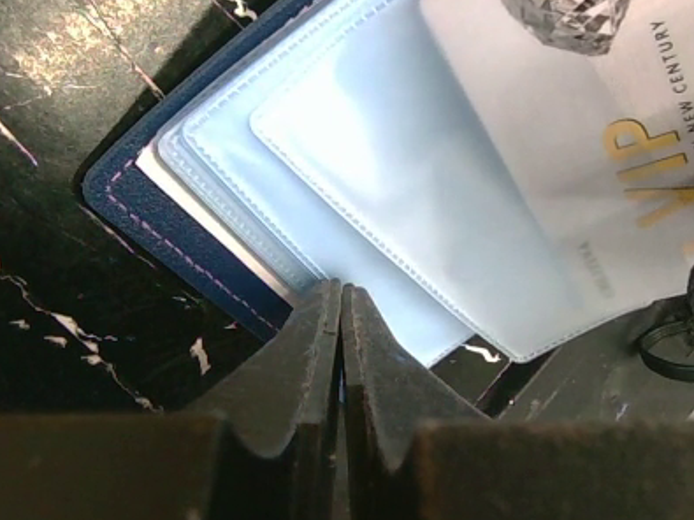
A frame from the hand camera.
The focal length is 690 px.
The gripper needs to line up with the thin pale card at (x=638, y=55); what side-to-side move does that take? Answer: 0.048 m right
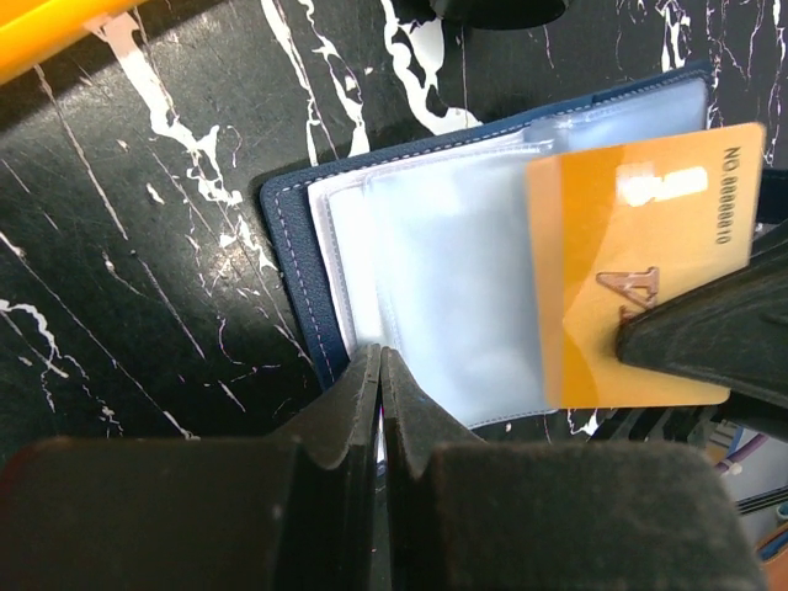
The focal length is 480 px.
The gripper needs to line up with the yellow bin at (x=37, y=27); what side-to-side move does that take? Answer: 0.047 m left
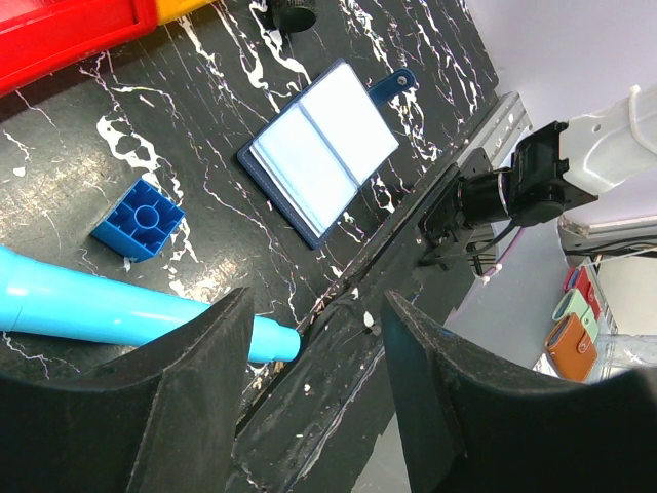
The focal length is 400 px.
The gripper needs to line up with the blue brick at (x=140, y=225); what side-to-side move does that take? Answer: 0.097 m left
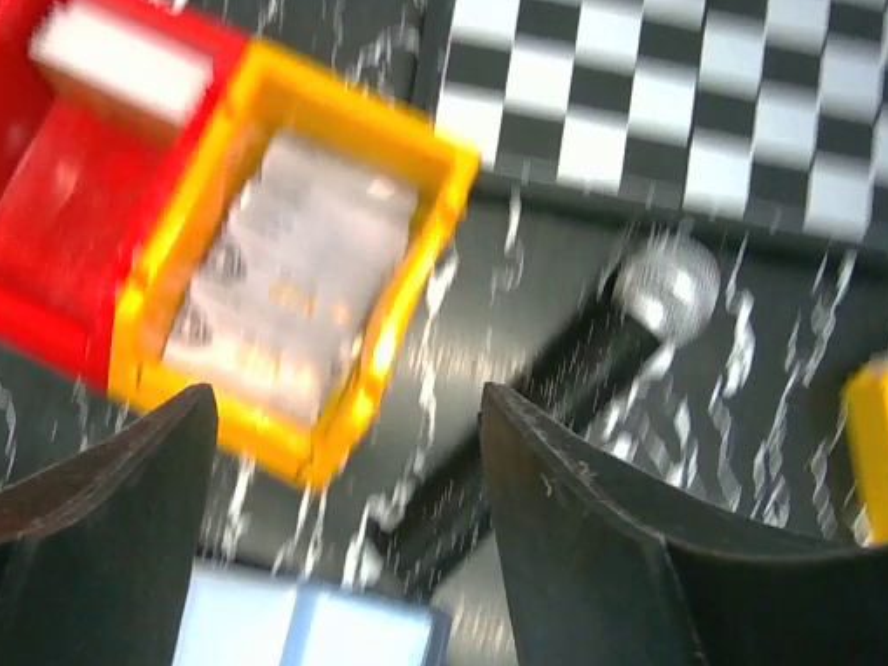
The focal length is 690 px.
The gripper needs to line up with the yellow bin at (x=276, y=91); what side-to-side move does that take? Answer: 0.036 m left
